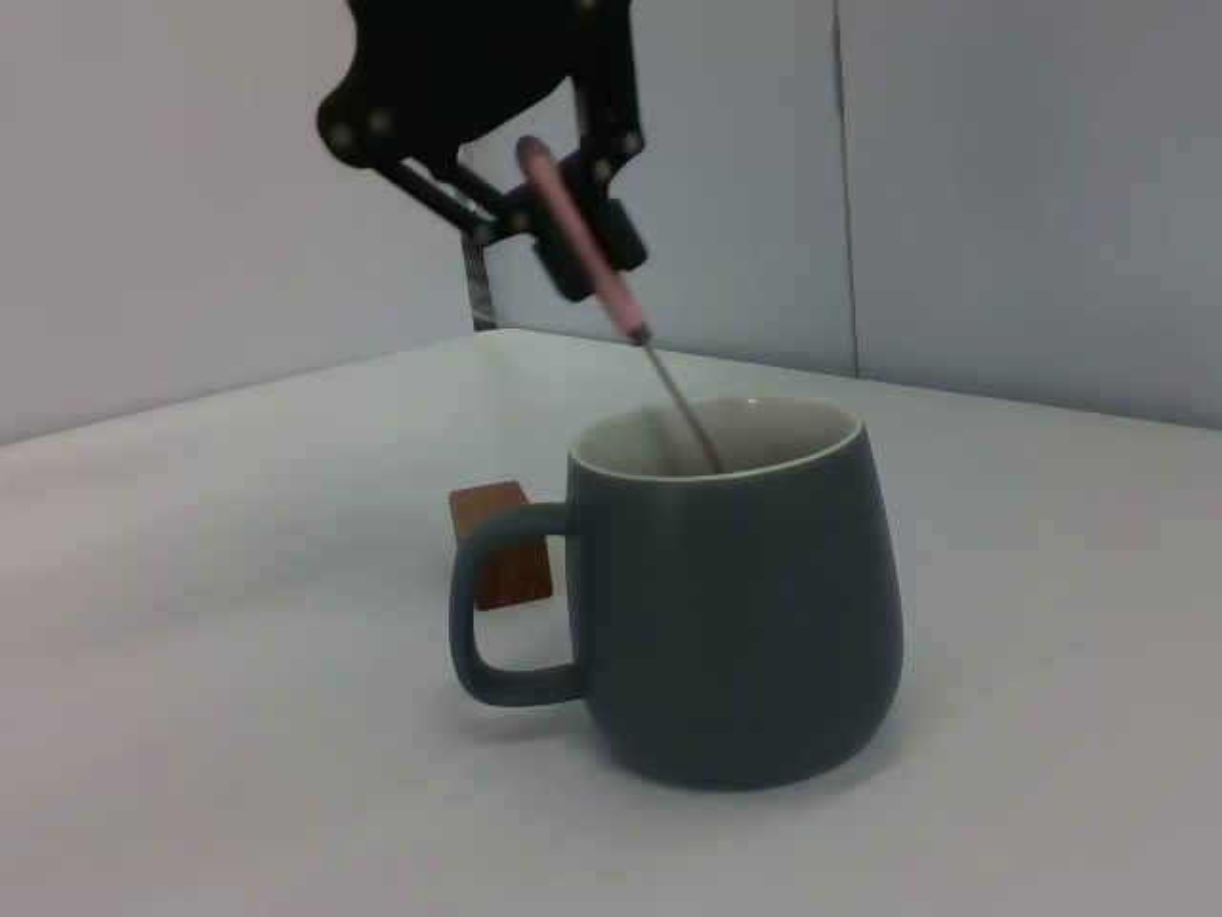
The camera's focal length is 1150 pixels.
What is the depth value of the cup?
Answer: around 28.2 centimetres
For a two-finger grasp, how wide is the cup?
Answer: around 11.8 centimetres
